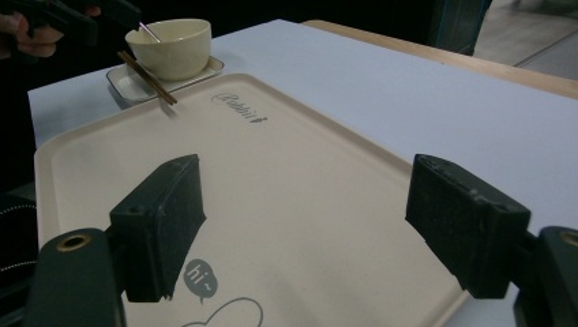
Query: Checking: how far is the spoon handle near [147, 32] from pixel [311, 138]? No need to be exact.
Result: ~13 in
Query: Estimate depth: the spoon handle near [147, 32]. No need to be exact.
Result: ~18 in
Query: depth of pixel [166, 64]
No need to be exact.
Result: ~16 in
Query: the depth at pixel [311, 138]? No need to be exact.
Result: ~12 in
Query: Work out how far pixel [101, 126] is from the camera's viewpoint. No need to be exact.
Result: ~14 in
Query: Camera-to-pixel [571, 213] range? No need to be exact.
Result: ~8 in
Query: Find the distance between pixel [210, 262] and the camera. No need to be exact.
Result: ~8 in
